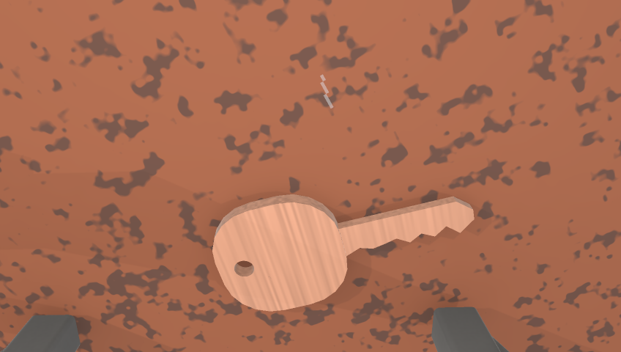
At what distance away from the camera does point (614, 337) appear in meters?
0.114

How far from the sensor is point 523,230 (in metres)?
0.098

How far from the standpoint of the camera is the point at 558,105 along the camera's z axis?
0.282ft

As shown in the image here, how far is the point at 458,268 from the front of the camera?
102mm

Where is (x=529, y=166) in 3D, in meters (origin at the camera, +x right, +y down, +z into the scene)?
(0.042, -0.002, 0.091)

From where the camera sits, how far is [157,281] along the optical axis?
10.1 centimetres

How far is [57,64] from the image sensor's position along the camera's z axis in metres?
0.079

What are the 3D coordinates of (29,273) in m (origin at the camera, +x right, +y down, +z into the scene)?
(-0.058, 0.020, 0.098)

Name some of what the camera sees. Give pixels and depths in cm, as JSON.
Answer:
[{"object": "key", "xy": [311, 246], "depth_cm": 9.4}]

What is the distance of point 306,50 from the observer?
0.080m

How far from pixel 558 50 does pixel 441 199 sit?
0.033 m

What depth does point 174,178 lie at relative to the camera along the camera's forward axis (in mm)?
90
